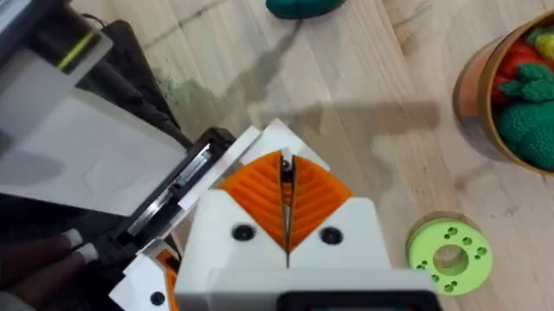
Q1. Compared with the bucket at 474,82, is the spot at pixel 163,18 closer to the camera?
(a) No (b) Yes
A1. a

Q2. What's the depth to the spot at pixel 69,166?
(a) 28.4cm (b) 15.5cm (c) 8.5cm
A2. b

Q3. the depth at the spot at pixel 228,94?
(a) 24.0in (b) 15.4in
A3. b

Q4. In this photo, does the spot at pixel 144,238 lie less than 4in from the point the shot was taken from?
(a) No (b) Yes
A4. a

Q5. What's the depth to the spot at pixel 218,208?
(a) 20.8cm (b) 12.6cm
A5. b

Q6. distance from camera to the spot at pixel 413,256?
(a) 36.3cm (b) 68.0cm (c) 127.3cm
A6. a

